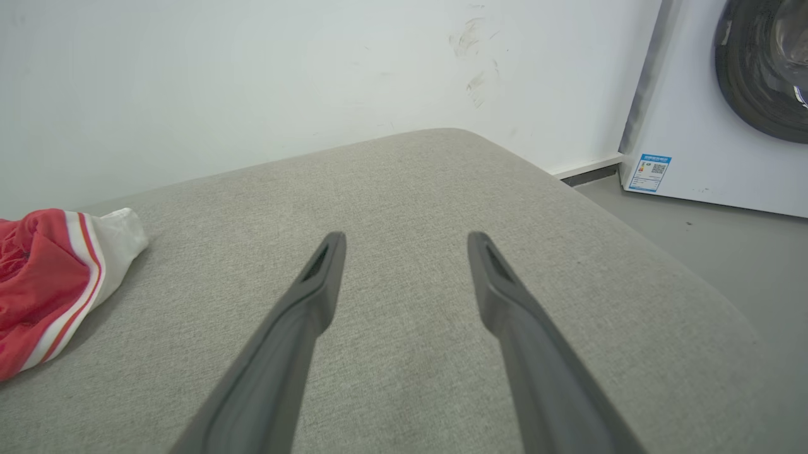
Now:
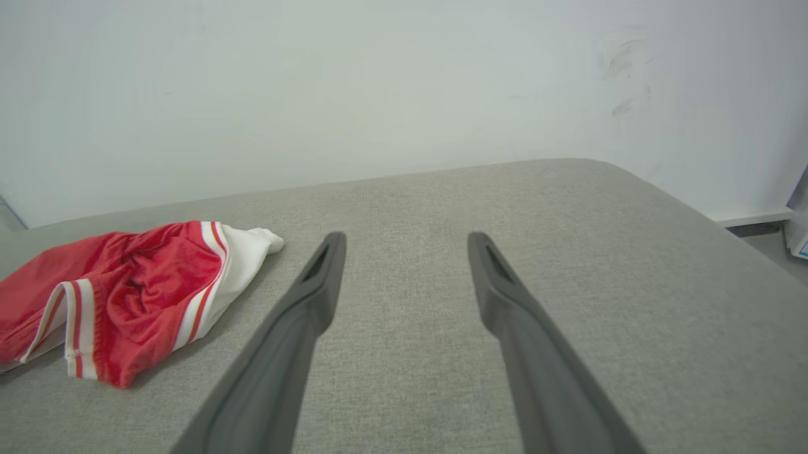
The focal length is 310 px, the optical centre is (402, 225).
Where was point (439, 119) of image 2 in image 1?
[310, 101]
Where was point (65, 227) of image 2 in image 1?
out of view
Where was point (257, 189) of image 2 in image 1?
[118, 196]
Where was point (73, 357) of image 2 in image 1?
out of view
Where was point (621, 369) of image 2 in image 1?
[445, 291]
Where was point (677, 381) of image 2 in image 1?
hidden
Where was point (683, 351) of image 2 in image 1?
hidden
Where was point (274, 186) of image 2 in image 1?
[139, 190]
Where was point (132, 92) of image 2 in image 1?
out of view
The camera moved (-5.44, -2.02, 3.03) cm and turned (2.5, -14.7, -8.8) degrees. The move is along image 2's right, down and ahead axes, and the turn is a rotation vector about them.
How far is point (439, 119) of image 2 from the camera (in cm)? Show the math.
Match in image 1: (310, 101)
Lens distortion: small
Corrected for the turn = (310, 101) rotated by (-2.5, 14.7, 8.8) degrees = (410, 114)
Shift in x = 410 - 439 = -29 px
Pixels from centre = 410 - 402 = 8 px
Depth = (focal length * move right - pixels from centre * move ahead) / shift = (310 * (-5.44) - 8 * 3.03) / (-29) = (-1686.4 - 24.24) / (-29) = -1710.64 / (-29) = 59.0 cm
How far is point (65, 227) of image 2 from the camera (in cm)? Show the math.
Match in image 1: out of view, so can't triangulate
Estimated depth ≈ 48.0 cm
